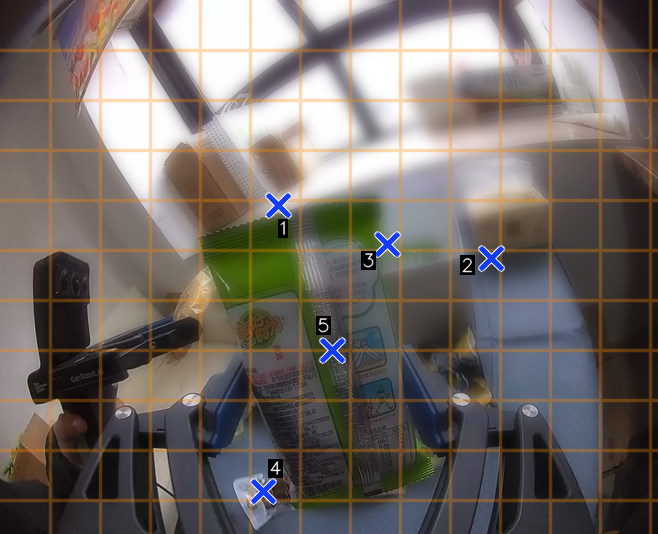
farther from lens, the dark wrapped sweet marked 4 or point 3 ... point 3
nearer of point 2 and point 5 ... point 5
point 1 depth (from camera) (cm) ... 70.8
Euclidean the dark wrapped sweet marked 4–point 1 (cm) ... 68.5
